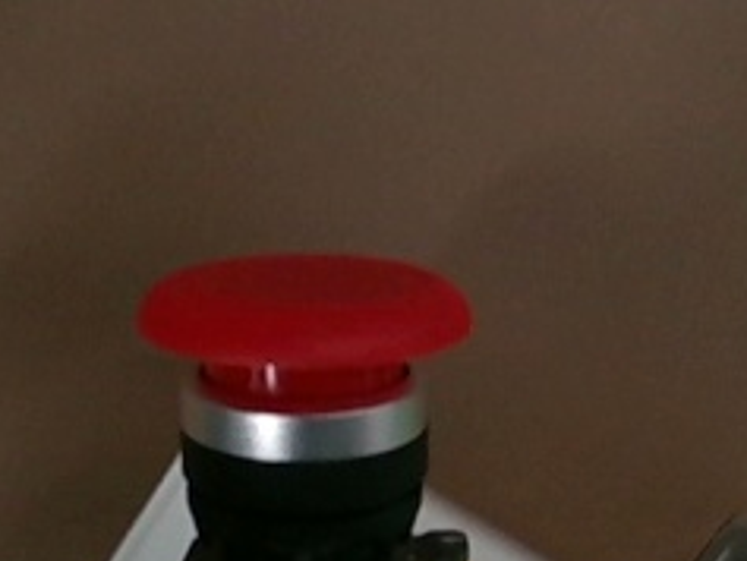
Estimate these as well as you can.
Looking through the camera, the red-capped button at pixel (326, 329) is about 13.3 centimetres away.
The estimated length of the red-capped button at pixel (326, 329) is 3.7 centimetres.
